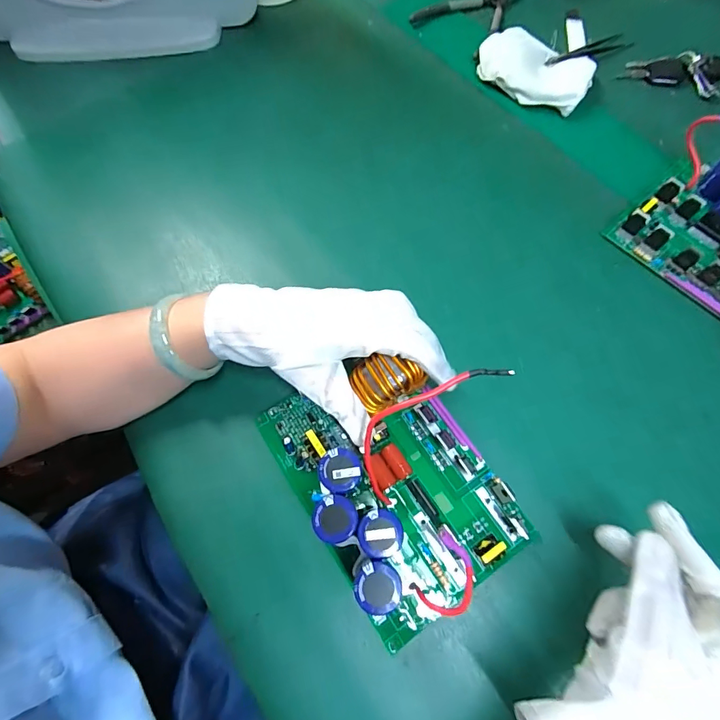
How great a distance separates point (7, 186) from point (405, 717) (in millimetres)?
615

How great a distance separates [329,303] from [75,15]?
1.674 ft

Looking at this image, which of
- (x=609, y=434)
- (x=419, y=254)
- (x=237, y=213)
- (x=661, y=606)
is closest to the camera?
(x=661, y=606)

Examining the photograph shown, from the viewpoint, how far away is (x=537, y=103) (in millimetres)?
465

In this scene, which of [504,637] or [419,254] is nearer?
[504,637]

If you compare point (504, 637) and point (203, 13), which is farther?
point (203, 13)

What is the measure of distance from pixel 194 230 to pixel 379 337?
30.9 centimetres

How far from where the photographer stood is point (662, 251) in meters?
0.388

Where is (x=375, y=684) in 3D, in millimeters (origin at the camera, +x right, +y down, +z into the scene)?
(11, 223, 283)

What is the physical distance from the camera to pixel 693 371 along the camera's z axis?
356mm

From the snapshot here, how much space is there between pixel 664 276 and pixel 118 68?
2.166 feet

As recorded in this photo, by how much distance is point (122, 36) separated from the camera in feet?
1.632

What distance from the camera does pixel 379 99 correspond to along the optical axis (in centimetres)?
49.3

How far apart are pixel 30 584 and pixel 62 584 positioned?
0.080 feet

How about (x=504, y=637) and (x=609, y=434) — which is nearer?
(x=504, y=637)

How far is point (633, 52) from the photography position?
507mm

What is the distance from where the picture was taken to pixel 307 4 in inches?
21.73

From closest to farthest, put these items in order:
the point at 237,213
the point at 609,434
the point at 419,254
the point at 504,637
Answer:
1. the point at 504,637
2. the point at 609,434
3. the point at 419,254
4. the point at 237,213

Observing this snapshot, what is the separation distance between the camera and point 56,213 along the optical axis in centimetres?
45.1

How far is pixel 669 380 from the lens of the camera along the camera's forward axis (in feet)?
1.167

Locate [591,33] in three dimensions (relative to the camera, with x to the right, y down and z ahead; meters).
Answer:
(0.290, -0.411, 0.518)

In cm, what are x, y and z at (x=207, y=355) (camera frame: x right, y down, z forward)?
(-11.9, -0.3, 32.2)

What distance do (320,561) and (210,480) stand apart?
0.111m
